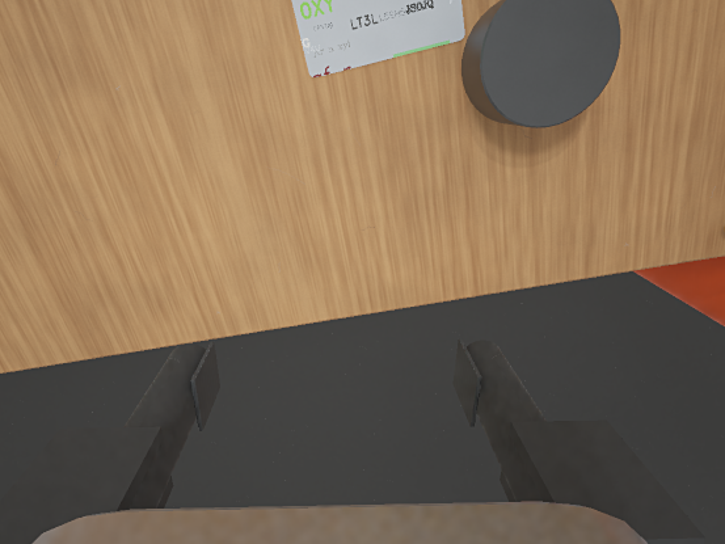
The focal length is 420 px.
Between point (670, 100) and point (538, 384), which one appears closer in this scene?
point (670, 100)

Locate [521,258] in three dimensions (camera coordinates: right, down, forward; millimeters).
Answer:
(103, -9, 276)

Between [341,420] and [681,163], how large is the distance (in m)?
1.05

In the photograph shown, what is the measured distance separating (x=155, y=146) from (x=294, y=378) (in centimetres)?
93.5

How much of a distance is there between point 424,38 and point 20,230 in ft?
0.89

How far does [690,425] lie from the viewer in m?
1.20

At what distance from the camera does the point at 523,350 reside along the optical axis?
42.94 inches

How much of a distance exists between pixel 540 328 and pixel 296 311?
0.93m

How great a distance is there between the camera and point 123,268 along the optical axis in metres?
0.27

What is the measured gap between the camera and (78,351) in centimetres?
29.1

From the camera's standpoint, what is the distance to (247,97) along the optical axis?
9.12 inches

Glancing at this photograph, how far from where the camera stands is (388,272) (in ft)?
0.91

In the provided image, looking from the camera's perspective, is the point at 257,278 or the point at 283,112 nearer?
the point at 283,112

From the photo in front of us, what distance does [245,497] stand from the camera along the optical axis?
4.150ft

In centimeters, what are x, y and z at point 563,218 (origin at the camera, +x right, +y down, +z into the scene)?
(12.5, -3.4, 26.6)

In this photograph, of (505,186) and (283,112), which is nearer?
(283,112)

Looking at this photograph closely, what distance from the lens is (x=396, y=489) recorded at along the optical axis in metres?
1.27
